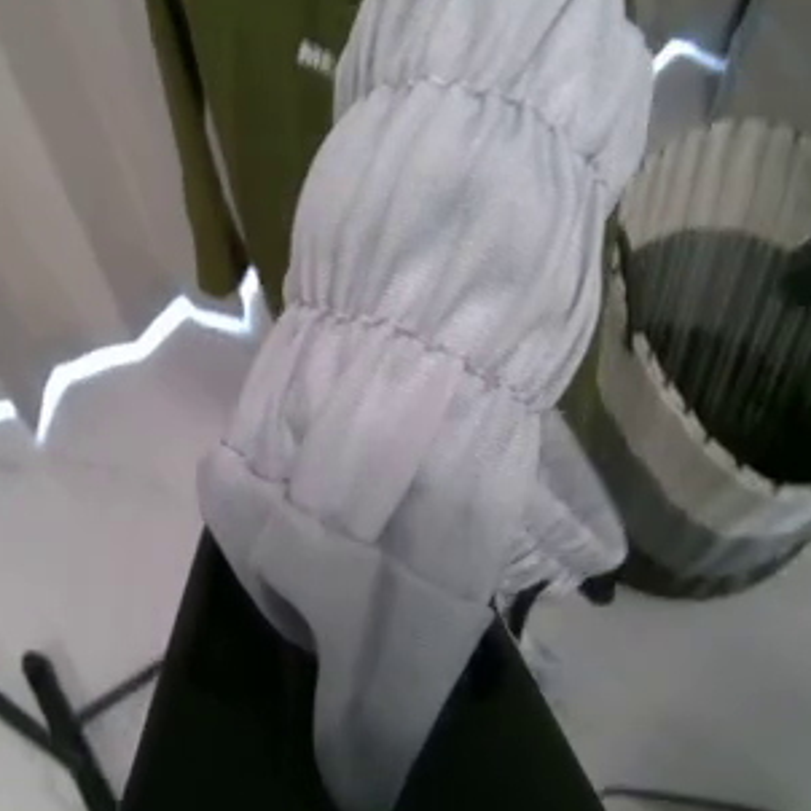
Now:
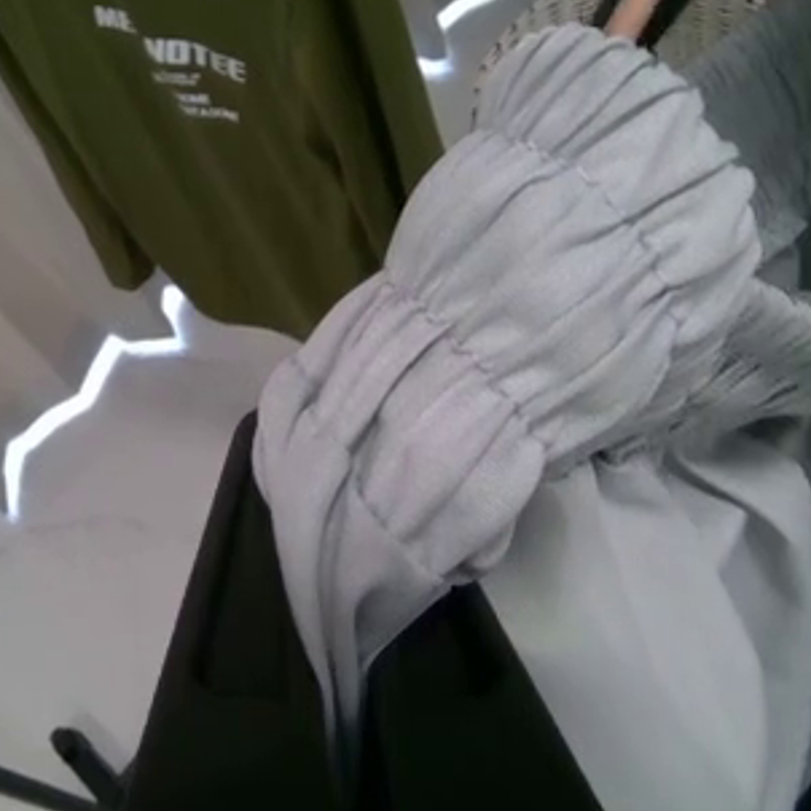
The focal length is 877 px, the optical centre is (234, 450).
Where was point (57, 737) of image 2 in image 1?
[28, 658]
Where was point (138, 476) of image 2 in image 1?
[169, 439]
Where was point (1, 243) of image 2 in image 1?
[112, 182]
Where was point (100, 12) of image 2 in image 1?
[315, 50]
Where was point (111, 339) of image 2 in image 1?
[181, 302]
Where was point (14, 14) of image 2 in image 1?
[236, 27]
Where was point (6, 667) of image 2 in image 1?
out of view
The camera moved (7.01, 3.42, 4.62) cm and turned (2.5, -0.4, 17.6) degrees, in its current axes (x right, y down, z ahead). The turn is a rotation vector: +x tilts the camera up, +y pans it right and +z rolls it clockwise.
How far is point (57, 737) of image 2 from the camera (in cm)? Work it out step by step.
Same point in image 1: (28, 658)
Lens distortion: small
Corrected for the turn = (28, 658) rotated by (-2.5, 0.4, -17.6) degrees = (111, 751)
Shift in x = 111 - 57 = 54 px
Pixels from centre = 111 - 234 = -123 px
Depth = (focal length · move right - pixels from centre · move ahead) / shift = (877 · 7.01 - (-123) · 4.62) / 54 = (6147.77 - (-568.26)) / 54 = 6716.03 / 54 = 124.4 cm
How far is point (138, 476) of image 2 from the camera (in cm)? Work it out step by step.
Same point in image 1: (169, 439)
Lens distortion: small
Corrected for the turn = (169, 439) rotated by (-2.5, 0.4, -17.6) degrees = (181, 496)
Shift in x = 181 - 138 = 43 px
Pixels from centre = 181 - 234 = -53 px
Depth = (focal length · move right - pixels from centre · move ahead) / shift = (877 · 7.01 - (-53) · 4.62) / 43 = (6147.77 - (-244.86)) / 43 = 6392.63 / 43 = 148.7 cm
